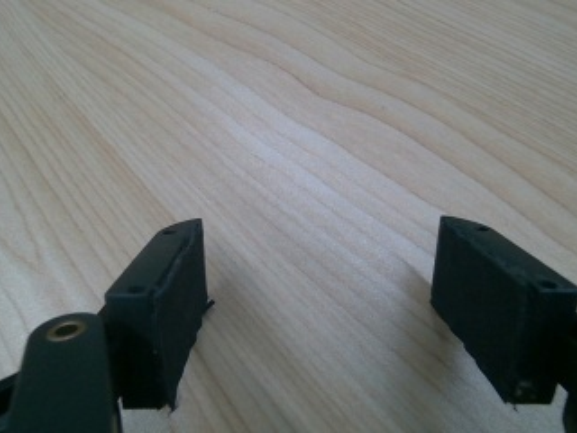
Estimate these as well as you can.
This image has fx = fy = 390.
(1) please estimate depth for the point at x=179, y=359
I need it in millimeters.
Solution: roughly 72mm
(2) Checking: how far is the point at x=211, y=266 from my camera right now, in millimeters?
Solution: roughly 111mm
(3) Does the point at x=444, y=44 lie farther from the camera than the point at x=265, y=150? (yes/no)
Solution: yes
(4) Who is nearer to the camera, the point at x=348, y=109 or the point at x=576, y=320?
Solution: the point at x=576, y=320
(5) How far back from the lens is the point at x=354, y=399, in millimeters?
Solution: roughly 94mm
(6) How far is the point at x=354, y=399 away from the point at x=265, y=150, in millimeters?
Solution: roughly 80mm
